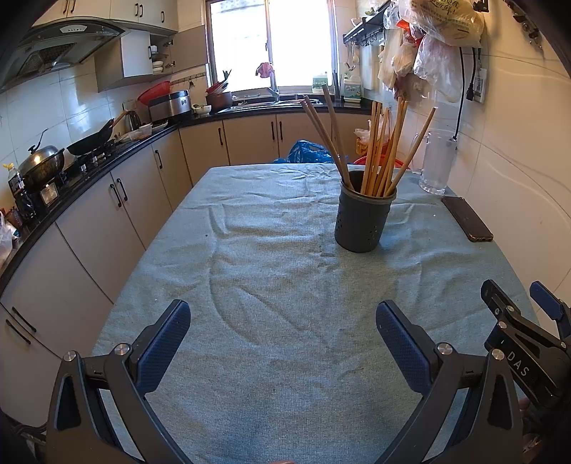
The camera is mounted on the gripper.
What's the range from the camera to point column 437, row 89?
=> 45.1 cm.
Report the point-to-point distance between point column 358, row 214 and the dark grey perforated holder at pixel column 364, row 221.
=> 1.4 cm.
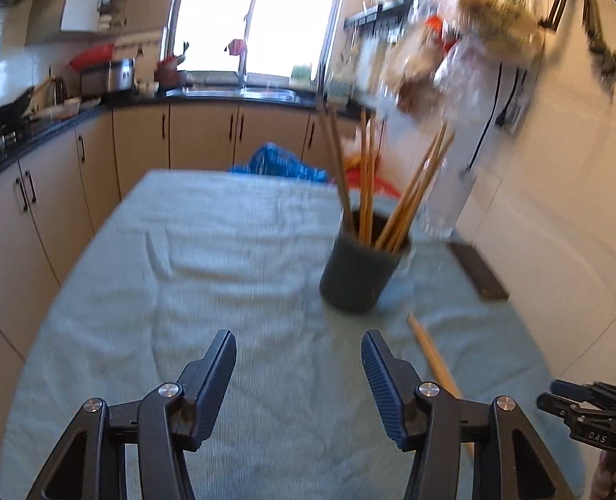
What's the range from the camera to the towel at pixel column 222, row 253?
=> 35.2 cm.
Report the point-to-point distance between the dark holder cup at pixel column 359, row 271 and the towel at pixel column 222, row 253.
=> 18.3 cm.
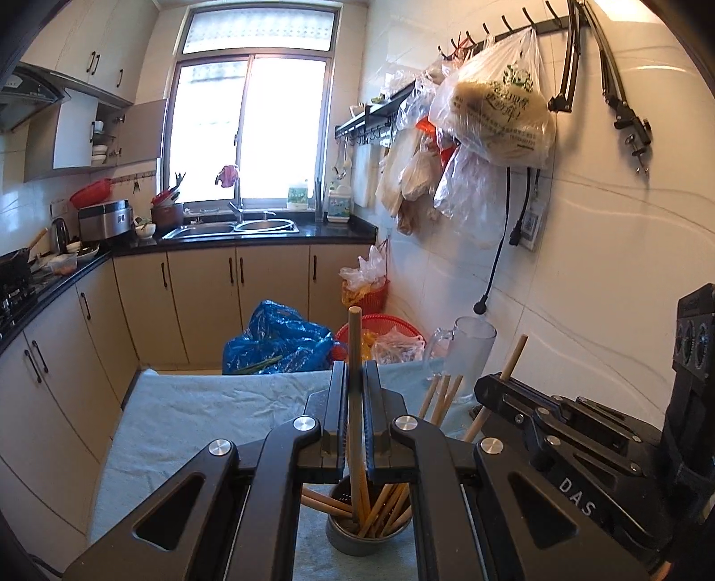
What's the range from the camera to point column 296, row 207?
=> 175.5 cm.
Report the point-to-point distance between point column 548, row 343 and point column 320, row 337.
=> 58.3 cm.
